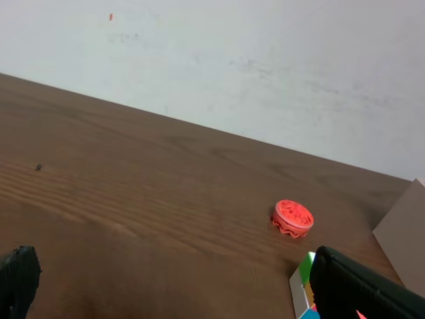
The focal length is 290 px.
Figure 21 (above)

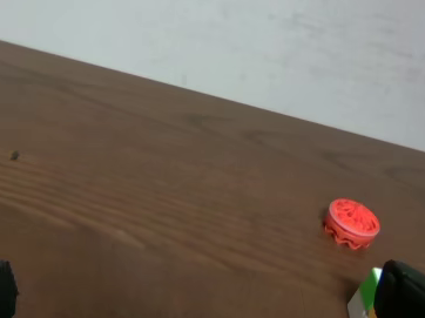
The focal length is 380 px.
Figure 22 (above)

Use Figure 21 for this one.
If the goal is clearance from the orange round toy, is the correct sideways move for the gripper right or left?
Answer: left
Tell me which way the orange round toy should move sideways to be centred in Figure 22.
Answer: left
